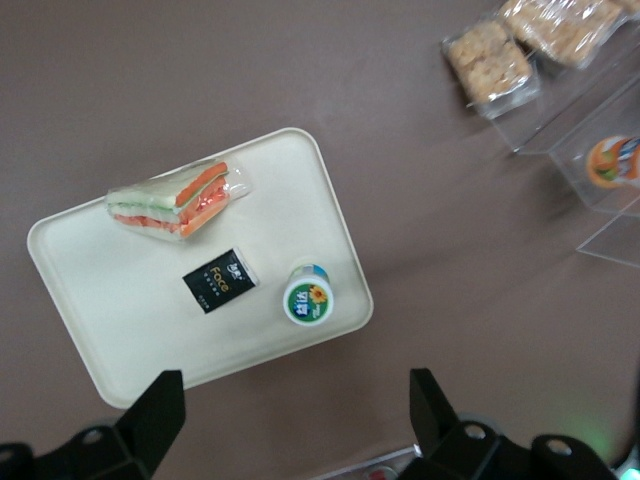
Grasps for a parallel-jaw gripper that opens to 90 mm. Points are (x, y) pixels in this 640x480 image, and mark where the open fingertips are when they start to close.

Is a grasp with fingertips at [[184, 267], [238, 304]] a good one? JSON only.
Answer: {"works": true}

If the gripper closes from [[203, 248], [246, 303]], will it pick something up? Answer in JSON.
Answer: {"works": false, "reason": "blocked"}

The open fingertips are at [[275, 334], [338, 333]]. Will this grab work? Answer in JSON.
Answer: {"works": false, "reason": "misses"}

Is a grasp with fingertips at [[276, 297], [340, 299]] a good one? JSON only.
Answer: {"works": true}

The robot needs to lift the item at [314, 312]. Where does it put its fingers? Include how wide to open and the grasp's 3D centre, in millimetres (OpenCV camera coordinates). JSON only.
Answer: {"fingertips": [[276, 291], [340, 296]], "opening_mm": 74, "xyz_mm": [-18, 61, 443]}

